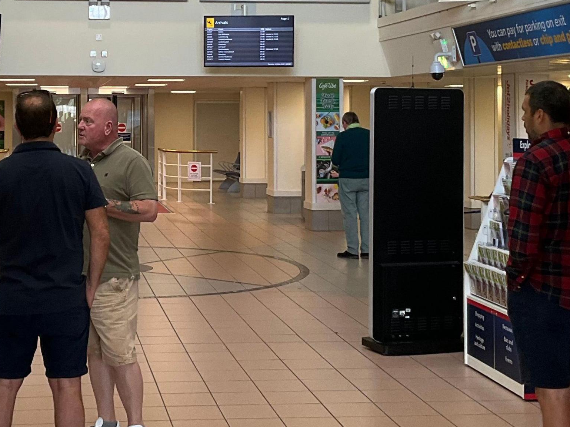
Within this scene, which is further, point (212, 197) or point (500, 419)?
point (212, 197)

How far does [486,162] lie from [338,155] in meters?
5.20

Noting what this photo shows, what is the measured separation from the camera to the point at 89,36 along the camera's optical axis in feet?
39.4

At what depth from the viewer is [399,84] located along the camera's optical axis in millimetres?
13874

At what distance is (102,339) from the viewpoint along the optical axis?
13.3 feet

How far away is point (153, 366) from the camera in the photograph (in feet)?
19.5

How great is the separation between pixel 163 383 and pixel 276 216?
34.2 feet

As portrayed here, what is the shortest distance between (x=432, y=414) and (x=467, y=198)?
1063cm

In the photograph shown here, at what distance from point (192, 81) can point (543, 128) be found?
465 inches

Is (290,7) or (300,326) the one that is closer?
(300,326)

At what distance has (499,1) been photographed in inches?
400

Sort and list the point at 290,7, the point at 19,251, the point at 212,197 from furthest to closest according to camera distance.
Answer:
the point at 212,197 > the point at 290,7 > the point at 19,251

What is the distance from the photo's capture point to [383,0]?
12.9m

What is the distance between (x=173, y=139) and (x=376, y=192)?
58.8 feet

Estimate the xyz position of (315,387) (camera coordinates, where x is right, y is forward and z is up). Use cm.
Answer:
(16, 555, -97)

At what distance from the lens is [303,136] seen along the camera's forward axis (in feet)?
50.4

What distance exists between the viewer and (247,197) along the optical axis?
19722 millimetres

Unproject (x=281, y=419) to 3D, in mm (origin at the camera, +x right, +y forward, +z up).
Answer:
(-25, 4909, -1020)

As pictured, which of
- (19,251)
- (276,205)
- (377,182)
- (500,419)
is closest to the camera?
(19,251)

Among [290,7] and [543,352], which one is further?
[290,7]

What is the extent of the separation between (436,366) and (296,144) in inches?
396

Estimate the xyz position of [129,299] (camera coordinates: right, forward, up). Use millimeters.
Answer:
(-651, 4033, -360)

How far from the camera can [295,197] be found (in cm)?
1617
